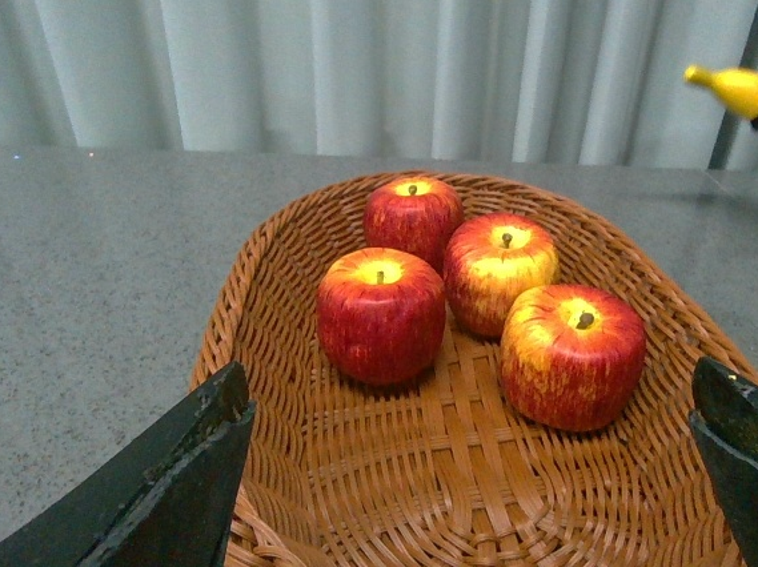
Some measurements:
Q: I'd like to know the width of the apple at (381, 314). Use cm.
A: 6.5 cm
